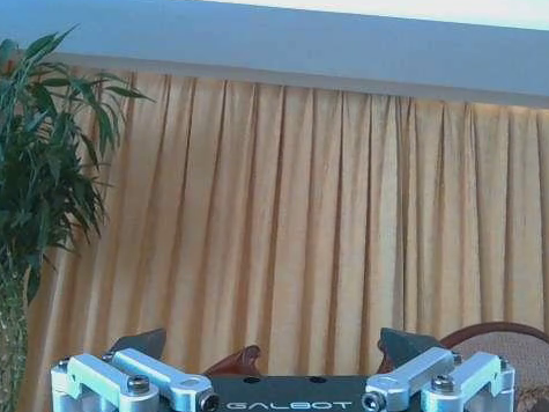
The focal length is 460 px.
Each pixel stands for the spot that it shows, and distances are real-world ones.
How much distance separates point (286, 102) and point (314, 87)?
190 millimetres

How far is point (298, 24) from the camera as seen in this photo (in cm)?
202.2

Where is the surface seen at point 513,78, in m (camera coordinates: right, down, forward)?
(1.176, -0.628, 2.331)

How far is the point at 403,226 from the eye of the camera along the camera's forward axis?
8.367ft

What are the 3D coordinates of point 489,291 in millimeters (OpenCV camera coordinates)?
(1166, 463, 2504)

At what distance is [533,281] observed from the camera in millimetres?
2526

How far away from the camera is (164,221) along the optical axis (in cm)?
245.5

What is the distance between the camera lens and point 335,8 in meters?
1.91

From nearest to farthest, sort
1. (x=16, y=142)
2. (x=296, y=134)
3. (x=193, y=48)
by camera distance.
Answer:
(x=16, y=142), (x=193, y=48), (x=296, y=134)

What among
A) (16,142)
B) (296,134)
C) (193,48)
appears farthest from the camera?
(296,134)

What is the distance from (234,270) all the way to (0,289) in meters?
1.12

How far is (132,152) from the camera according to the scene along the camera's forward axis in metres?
2.53

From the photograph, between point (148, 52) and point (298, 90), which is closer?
point (148, 52)

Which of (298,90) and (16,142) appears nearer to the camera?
(16,142)

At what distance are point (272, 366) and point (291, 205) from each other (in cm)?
86.1

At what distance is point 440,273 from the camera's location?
2540mm

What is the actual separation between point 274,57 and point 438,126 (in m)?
1.08

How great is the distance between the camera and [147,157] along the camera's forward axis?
253.0 centimetres

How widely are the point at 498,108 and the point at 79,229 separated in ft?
8.23

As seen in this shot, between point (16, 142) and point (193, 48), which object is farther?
point (193, 48)

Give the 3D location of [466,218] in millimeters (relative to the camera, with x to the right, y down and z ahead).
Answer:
(1068, 70, 2594)

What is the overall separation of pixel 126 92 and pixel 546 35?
1821 mm

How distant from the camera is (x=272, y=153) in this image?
2.59m
